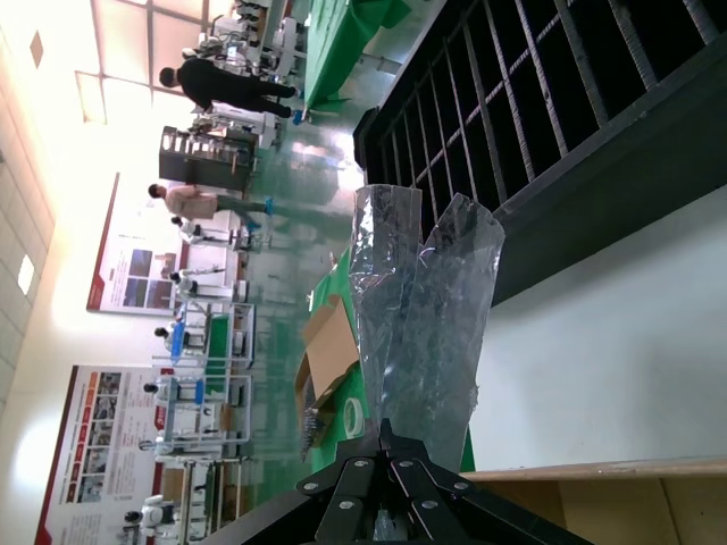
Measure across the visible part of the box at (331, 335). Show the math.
True size ≈ 31.1 cm
Opposite edges: (321, 407), (338, 295)
Size in the image = √((338 − 321)² + (407 − 295)²) = 113 px
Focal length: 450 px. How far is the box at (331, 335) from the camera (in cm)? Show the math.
Distance = focal length × true size / size in the image = 450 × 31.1 / 113 = 123.8 cm
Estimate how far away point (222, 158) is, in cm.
766.4
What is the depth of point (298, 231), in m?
4.907
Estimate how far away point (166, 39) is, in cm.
673.6
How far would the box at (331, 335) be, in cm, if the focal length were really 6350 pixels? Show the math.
Distance = focal length × true size / size in the image = 6350 × 31.1 / 113 = 1747.7 cm
